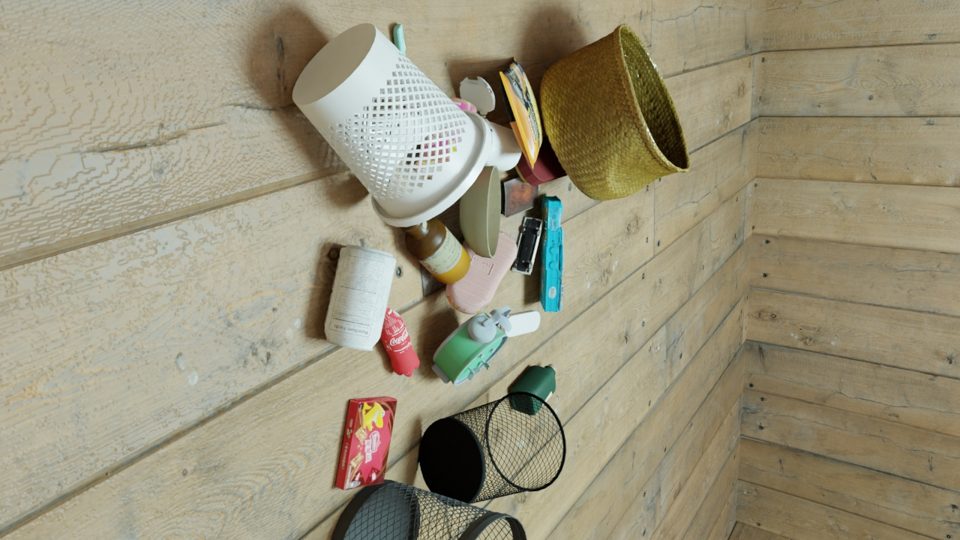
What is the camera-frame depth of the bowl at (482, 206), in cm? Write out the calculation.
Opposite edges: (487, 166), (482, 257)
Physical size across the view ~ 14.9 cm
Apparent size = sqrt((487 - 482)**2 + (257 - 166)**2) = 91 px
Focal length ~ 690 px
Distance = focal length * physical size / apparent size = 690 * 14.9 / 91 = 113.0 cm
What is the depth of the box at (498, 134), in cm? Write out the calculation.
Opposite edges: (473, 79), (507, 170)
Physical size across the view ~ 16.3 cm
Apparent size = sqrt((507 - 473)**2 + (170 - 79)**2) = 97 px
Distance = focal length * physical size / apparent size = 690 * 16.3 / 97 = 115.9 cm
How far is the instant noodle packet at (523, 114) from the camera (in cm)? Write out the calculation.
Opposite edges: (508, 63), (534, 169)
Physical size across the view ~ 18.6 cm
Apparent size = sqrt((534 - 508)**2 + (169 - 63)**2) = 109 px
Distance = focal length * physical size / apparent size = 690 * 18.6 / 109 = 117.7 cm
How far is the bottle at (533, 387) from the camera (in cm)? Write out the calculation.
Opposite edges: (531, 365), (531, 415)
Physical size across the view ~ 10.3 cm
Apparent size = 415 - 365 = 50 px
Distance = focal length * physical size / apparent size = 690 * 10.3 / 50 = 142.1 cm
